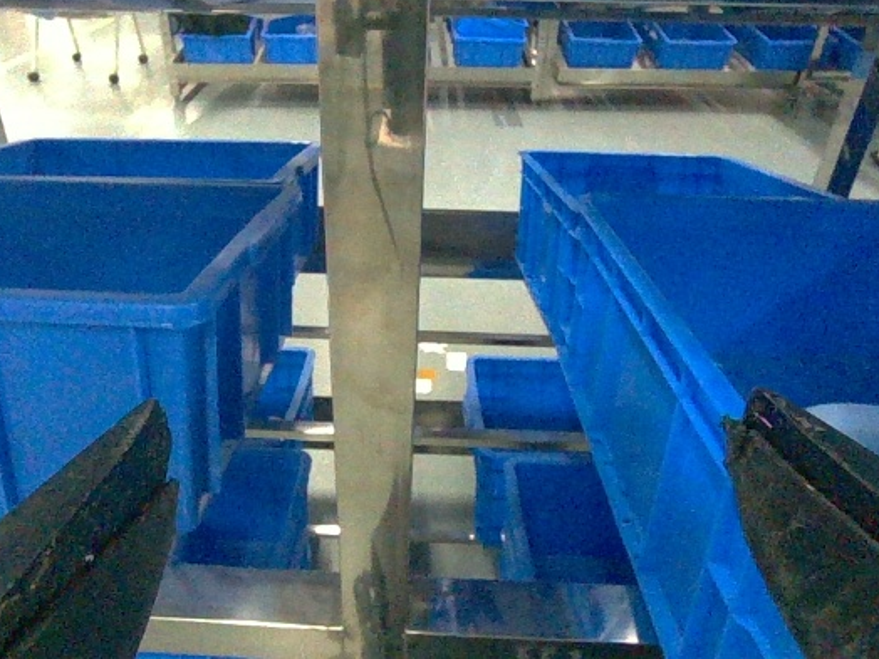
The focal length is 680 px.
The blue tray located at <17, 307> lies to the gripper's left.
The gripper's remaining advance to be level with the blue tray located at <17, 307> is 25 cm.
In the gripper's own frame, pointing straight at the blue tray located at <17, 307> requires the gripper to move down.
